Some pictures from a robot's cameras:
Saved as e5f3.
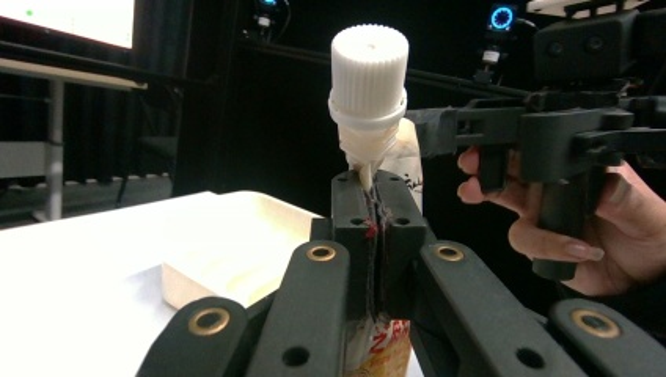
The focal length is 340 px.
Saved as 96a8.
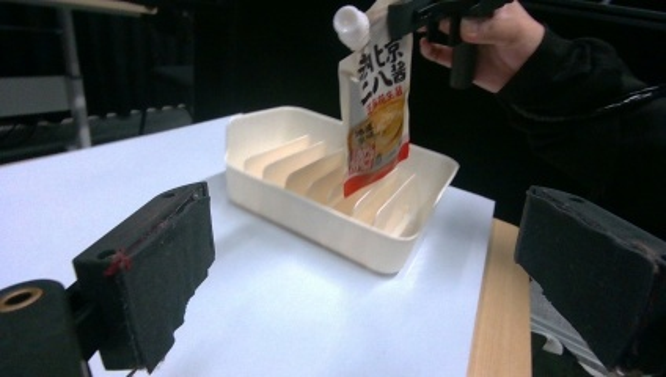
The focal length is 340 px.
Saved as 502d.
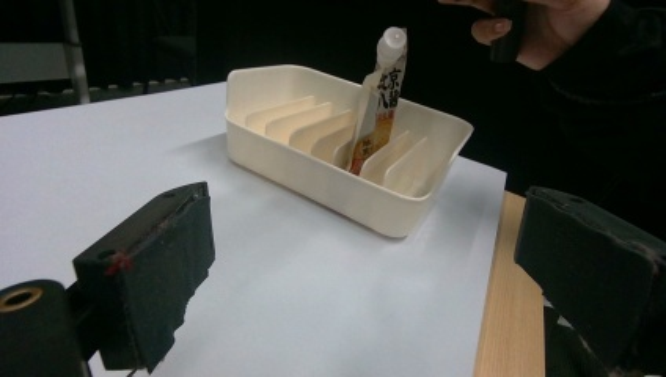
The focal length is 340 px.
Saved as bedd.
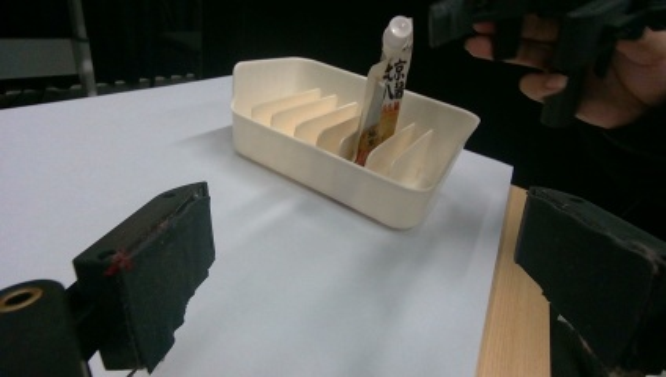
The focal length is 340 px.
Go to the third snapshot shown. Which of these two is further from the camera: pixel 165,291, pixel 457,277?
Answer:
My answer is pixel 457,277.
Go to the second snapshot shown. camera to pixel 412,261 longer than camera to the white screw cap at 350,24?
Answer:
Yes
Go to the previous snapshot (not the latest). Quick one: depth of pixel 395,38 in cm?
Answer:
Maybe 26.5 centimetres.
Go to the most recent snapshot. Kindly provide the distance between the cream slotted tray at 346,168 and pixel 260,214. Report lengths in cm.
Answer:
Straight line: 8.4 centimetres.
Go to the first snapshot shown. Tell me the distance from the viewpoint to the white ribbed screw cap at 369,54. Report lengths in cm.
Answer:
Roughly 6.2 centimetres.
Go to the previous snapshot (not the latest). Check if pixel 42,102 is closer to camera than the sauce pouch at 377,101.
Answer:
No
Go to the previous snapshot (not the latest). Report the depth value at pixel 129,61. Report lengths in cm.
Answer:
Looks like 212.4 centimetres.
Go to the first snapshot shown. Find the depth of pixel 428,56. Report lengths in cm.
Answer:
The depth is 99.0 centimetres.
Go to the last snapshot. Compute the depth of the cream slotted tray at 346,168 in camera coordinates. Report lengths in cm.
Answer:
Looks like 29.8 centimetres.
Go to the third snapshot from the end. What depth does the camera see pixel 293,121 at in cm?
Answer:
Approximately 45.2 centimetres.
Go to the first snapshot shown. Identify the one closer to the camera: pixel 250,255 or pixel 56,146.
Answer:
I'd say pixel 250,255.
